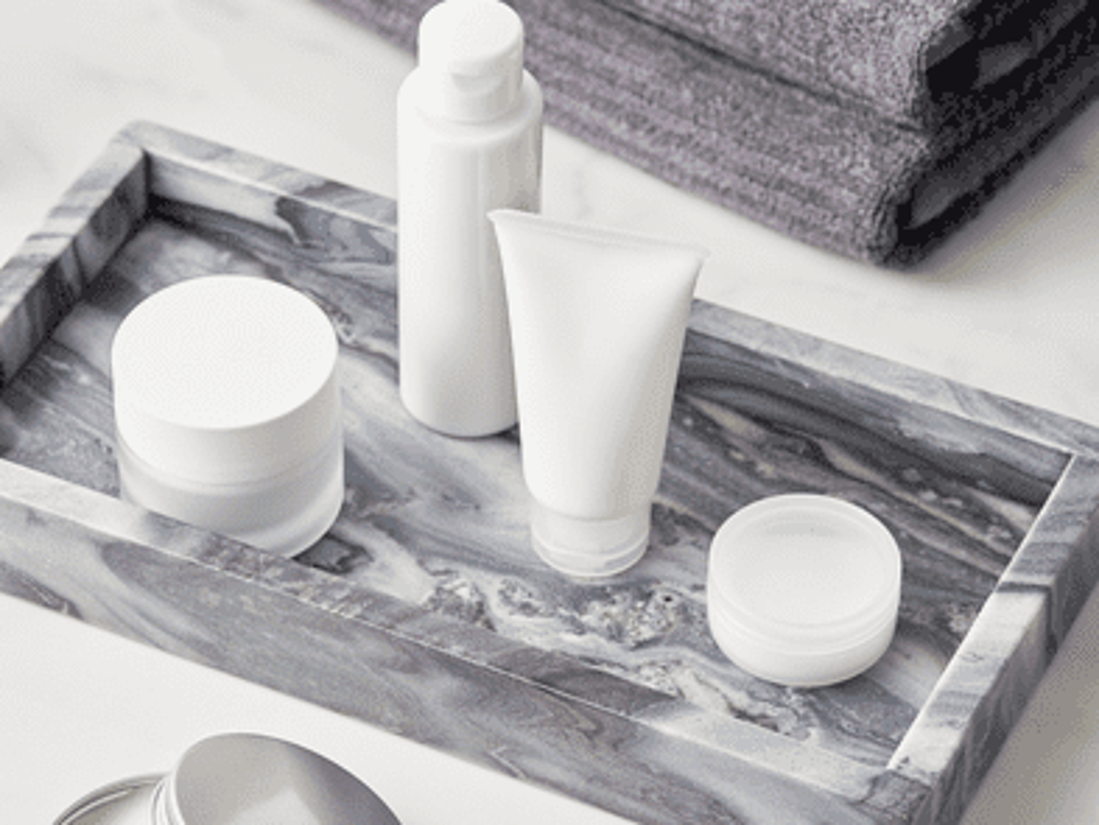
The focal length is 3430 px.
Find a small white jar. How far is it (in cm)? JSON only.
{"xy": [230, 409], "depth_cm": 88.4}
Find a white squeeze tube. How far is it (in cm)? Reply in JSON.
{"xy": [594, 378], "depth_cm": 86.5}
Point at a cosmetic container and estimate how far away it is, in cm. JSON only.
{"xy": [454, 205], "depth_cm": 90.5}
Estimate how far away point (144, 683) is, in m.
0.898
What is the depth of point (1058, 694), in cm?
89.7
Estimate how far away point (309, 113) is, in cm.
108.6
